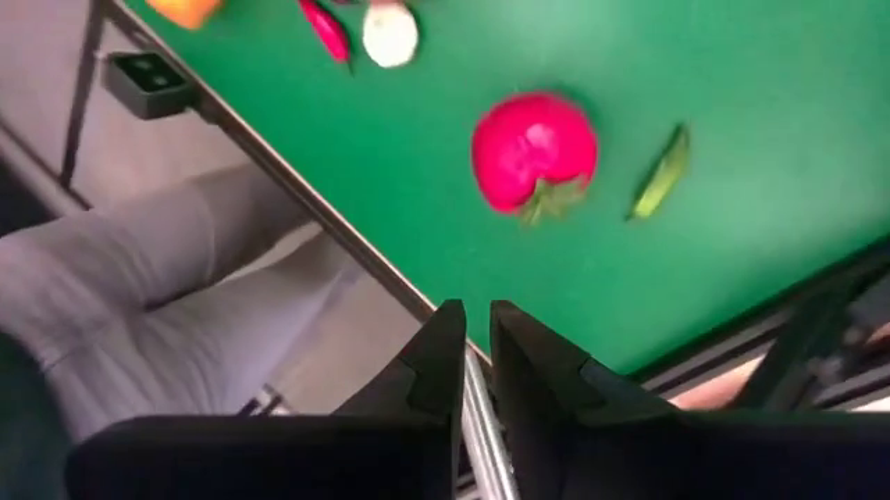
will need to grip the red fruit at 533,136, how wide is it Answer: I'd put it at 6.5cm.
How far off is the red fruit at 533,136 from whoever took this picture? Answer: I'd estimate 22.9cm.
